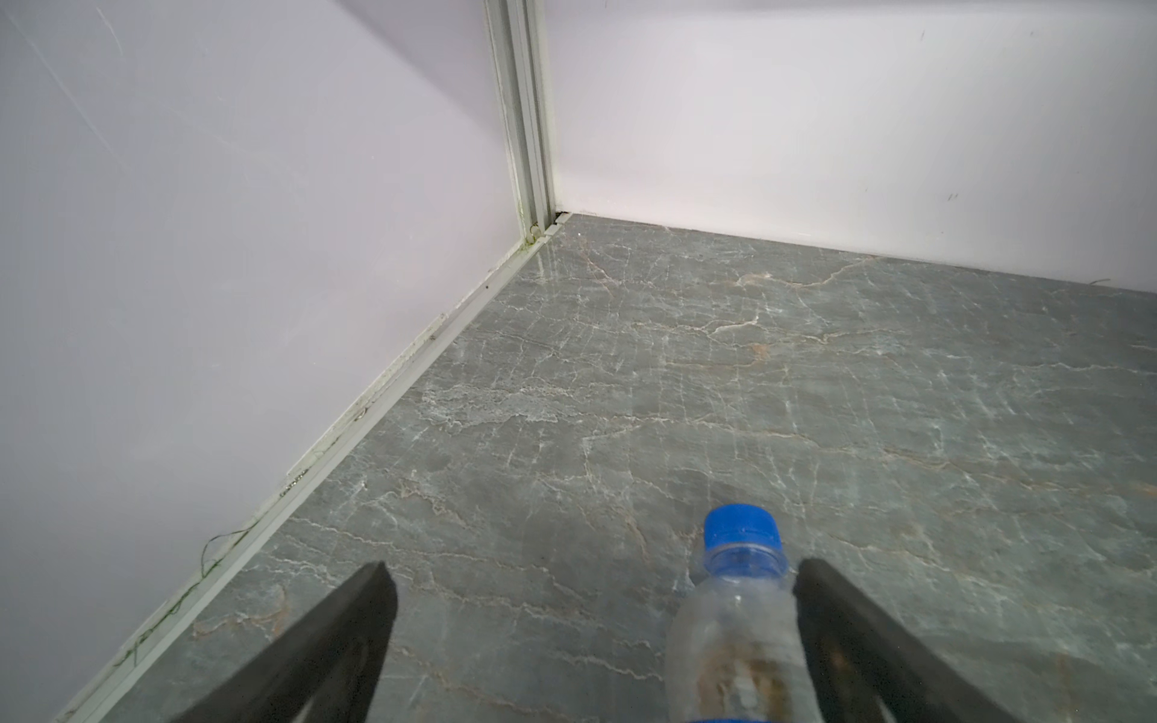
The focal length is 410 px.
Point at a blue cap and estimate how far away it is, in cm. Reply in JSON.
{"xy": [737, 523], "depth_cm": 16.4}
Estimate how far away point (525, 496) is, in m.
0.222
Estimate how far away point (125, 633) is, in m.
0.216
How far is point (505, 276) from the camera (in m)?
0.378
